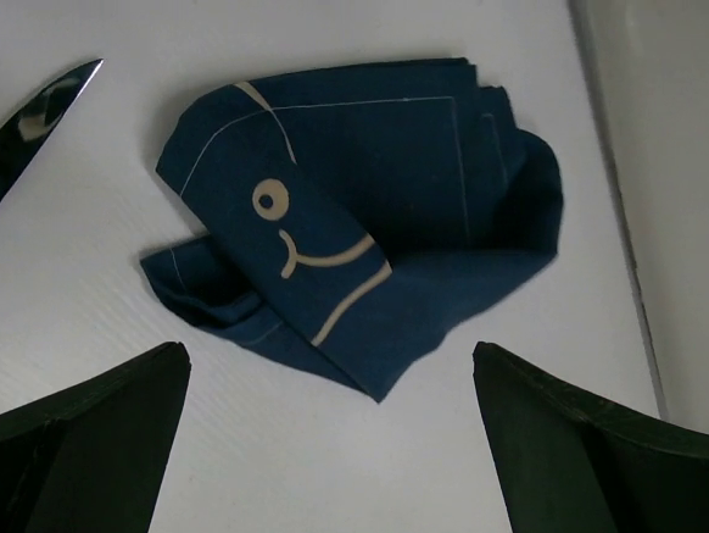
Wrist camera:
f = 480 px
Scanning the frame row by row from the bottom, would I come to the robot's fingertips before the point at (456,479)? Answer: No.
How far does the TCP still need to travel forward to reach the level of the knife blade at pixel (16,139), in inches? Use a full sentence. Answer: Projected onto the approach axis, the distance from the fingertips to the knife blade at pixel (16,139) comes to 4.2 in.
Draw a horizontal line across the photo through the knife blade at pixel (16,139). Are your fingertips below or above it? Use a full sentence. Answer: The fingertips appear below the knife blade at pixel (16,139) in the photo.
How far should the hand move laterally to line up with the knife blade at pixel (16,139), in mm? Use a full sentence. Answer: The side-to-side move that centers the gripper on the knife blade at pixel (16,139) is 142 mm to the left.
